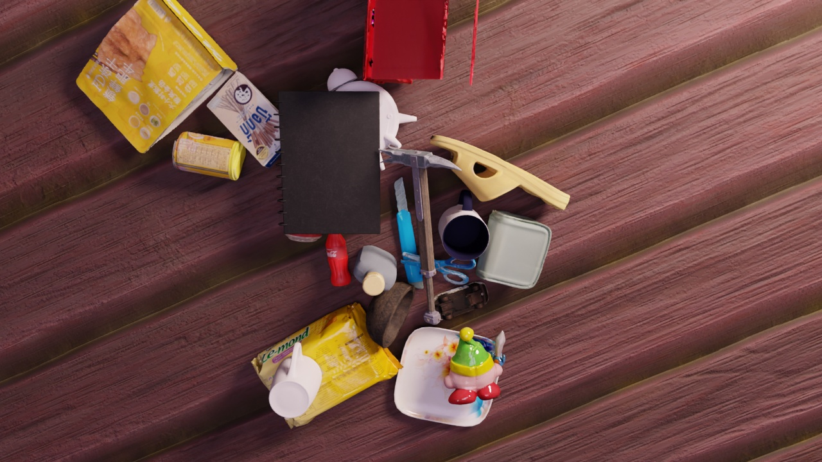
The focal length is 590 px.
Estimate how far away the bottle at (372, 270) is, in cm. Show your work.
Edge pixels: (374, 245), (374, 296)
Real span ≈ 8.6 cm
Span in pixels = 296 - 245 = 51 px
Depth = focal length * real span / span in pixels = 590 * 8.6 / 51 = 99.5 cm
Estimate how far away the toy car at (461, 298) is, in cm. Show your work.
Edge pixels: (436, 309), (487, 291)
Real span ≈ 9.9 cm
Span in pixels = sqrt((487 - 436)^2 + (309 - 291)^2) = 54 px
Depth = focal length * real span / span in pixels = 590 * 9.9 / 54 = 108.2 cm
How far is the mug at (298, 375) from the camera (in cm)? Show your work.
Edge pixels: (312, 359), (276, 413)
Real span ≈ 11.1 cm
Span in pixels = sqrt((312 - 276)^2 + (413 - 359)^2) = 65 px
Depth = focal length * real span / span in pixels = 590 * 11.1 / 65 = 100.8 cm
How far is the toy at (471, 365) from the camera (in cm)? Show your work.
Edge pixels: (467, 327), (467, 404)
Real span ≈ 13.9 cm
Span in pixels = 404 - 327 = 77 px
Depth = focal length * real span / span in pixels = 590 * 13.9 / 77 = 106.5 cm
